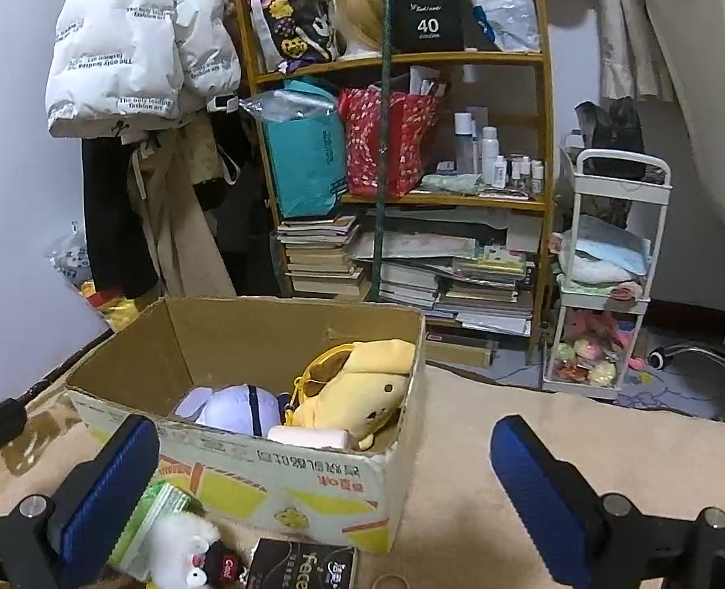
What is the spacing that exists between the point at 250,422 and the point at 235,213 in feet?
3.062

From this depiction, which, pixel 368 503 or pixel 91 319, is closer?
pixel 368 503

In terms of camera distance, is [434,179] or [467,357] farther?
[467,357]

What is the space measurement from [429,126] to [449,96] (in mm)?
140

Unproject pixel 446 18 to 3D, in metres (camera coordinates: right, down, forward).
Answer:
(0.190, -0.578, 0.708)

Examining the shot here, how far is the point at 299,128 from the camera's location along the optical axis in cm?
84.5

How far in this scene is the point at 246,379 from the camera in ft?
1.232

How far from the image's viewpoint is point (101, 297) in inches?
39.12

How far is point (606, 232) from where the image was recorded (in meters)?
0.787

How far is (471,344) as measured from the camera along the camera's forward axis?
3.514 feet

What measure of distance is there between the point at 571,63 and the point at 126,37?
1053 mm

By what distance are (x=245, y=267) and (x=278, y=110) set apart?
1.693ft

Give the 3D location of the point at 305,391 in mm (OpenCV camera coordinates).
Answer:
(-42, 73, 300)

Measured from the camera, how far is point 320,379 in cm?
29.7

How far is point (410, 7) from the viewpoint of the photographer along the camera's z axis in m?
0.712

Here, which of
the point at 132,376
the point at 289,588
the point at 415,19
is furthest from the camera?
the point at 415,19

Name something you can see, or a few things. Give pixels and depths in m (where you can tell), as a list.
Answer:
- white trolley (604, 274): 0.701 m
- white puffer jacket (127, 28): 0.584 m
- open cardboard box (260, 452): 0.201 m
- small white plush (185, 558): 0.198 m
- pale pink pack (307, 436)
- wooden shelf (470, 58): 0.724 m

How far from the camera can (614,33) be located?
2.256 feet
